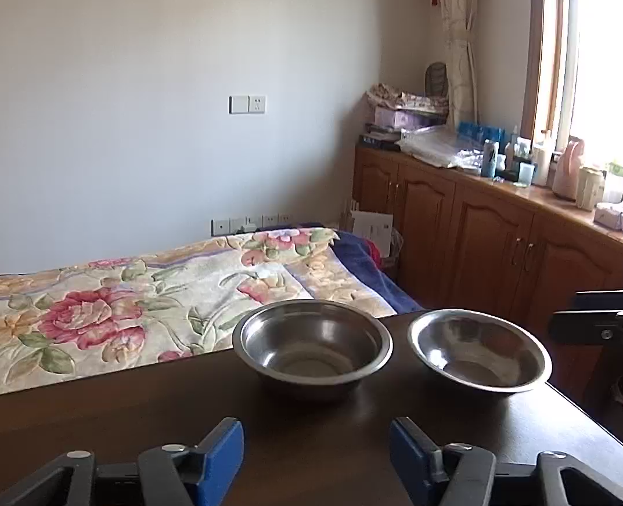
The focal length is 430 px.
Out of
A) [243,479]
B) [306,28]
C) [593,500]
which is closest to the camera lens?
[593,500]

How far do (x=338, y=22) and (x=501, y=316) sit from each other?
5.207 ft

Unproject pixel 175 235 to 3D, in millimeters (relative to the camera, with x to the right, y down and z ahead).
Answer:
(-649, -96, 2022)

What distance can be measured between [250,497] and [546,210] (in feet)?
4.288

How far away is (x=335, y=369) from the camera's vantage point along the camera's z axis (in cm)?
37.5

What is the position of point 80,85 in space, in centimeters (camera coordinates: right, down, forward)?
(-98.1, -77.0, 159.1)

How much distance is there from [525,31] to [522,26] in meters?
0.028

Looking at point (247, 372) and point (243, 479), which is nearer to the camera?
point (243, 479)

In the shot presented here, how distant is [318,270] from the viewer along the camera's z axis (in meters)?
1.219

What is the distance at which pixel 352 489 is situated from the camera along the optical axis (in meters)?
0.250

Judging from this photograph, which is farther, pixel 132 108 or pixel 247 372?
pixel 132 108

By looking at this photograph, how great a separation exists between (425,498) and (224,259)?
1197mm

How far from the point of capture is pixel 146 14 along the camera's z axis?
160.1 cm

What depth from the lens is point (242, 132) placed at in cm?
199.3

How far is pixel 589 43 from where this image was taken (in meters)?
1.427

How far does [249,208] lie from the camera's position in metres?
2.141

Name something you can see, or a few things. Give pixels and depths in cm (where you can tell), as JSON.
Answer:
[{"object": "table", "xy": [94, 448]}, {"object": "flowered bed", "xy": [112, 303], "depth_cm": 100.3}, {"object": "cluttered counter", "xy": [576, 198], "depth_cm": 130.7}, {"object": "deep bowl", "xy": [312, 346], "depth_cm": 39.3}, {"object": "shallow bowl", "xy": [481, 349], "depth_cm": 40.0}]

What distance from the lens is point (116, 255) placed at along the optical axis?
6.302 ft
